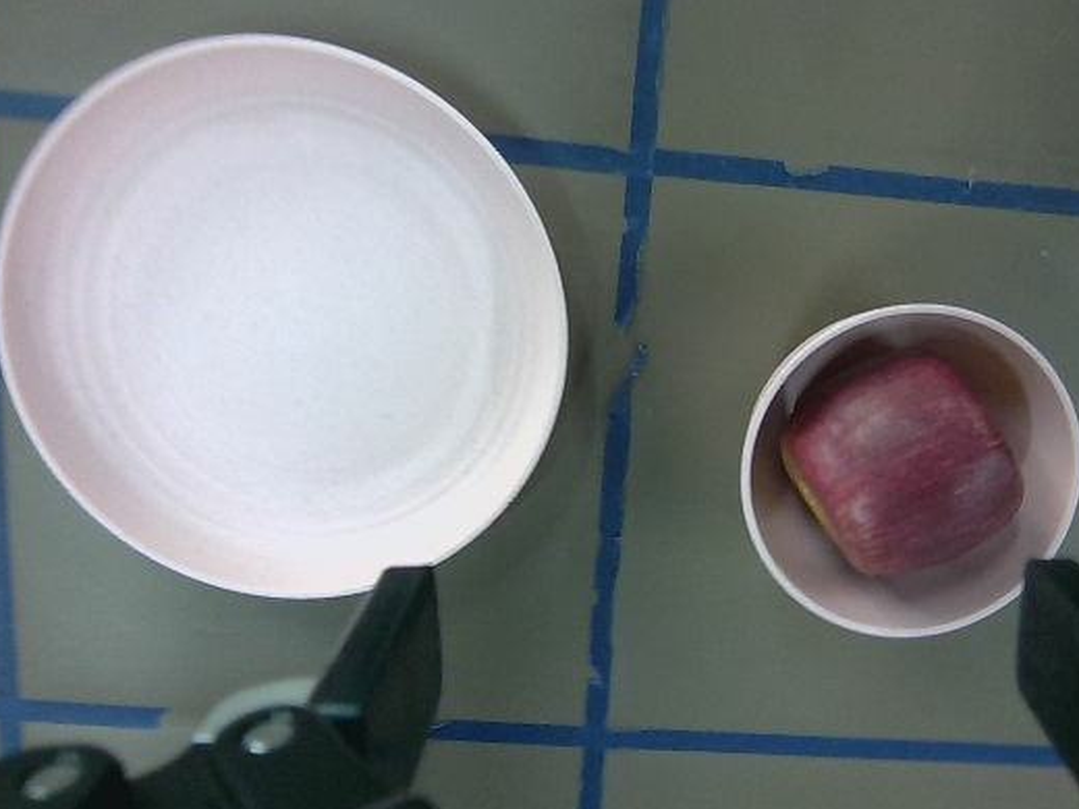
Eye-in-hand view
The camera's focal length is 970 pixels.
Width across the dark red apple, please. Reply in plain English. A grasp on the dark red apple requires a jaw opening of about 67 mm.
